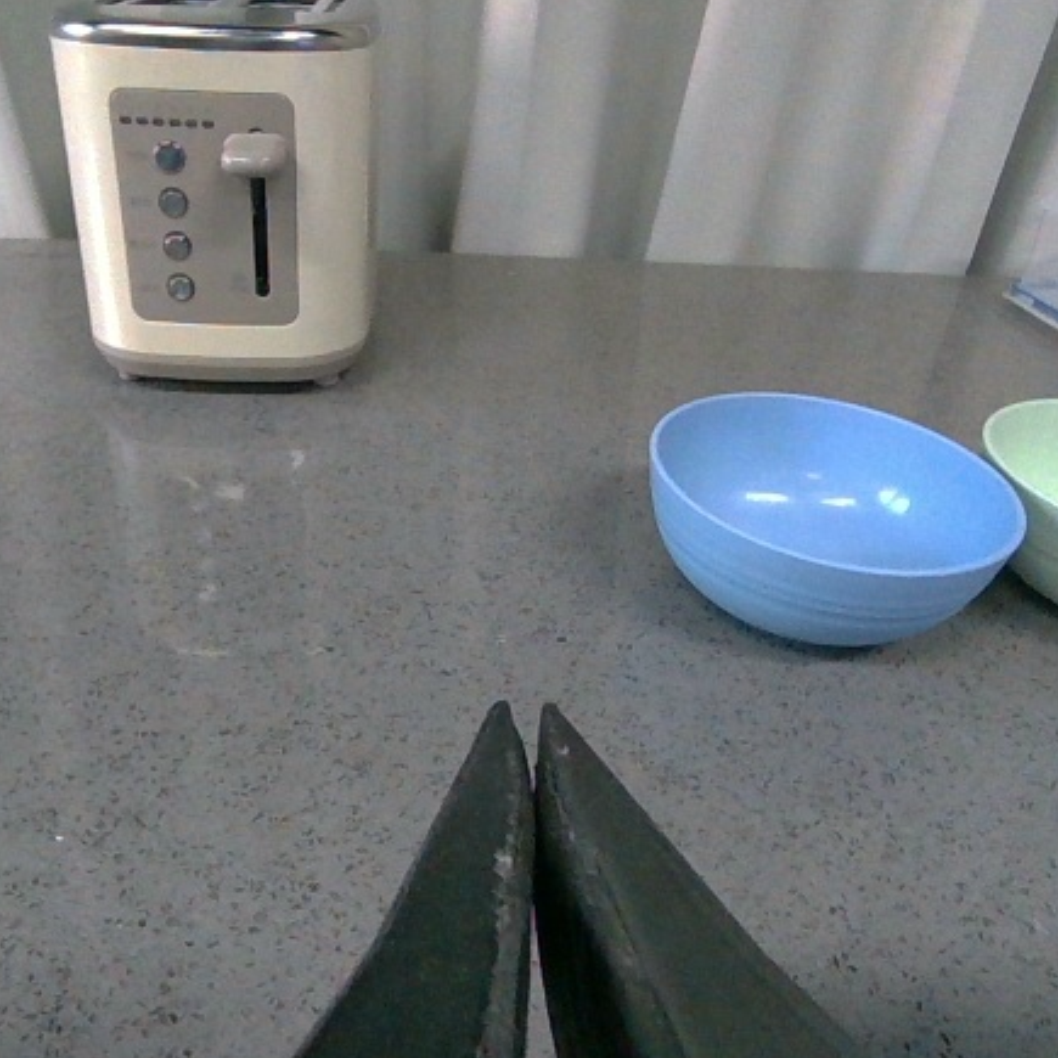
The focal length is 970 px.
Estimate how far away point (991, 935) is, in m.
0.259
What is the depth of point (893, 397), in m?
0.569
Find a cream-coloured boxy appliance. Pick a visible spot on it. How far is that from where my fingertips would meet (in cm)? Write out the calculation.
Where the fingertips would meet: pixel (505, 739), depth ~ 10.2 cm
Cream-coloured boxy appliance: pixel (212, 100), depth ~ 44.0 cm
Forward = object depth - fingertip depth = 44.0 - 10.2 = 33.8 cm
Right of the fingertips ~ -10.3 cm
Down from the fingertips ~ -21.9 cm
Distance = sqrt(forward**2 + right**2 + down**2) = sqrt(33.8**2 + (-10.3)**2 + (-21.9)**2) = 41.6 cm
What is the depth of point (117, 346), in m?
0.508
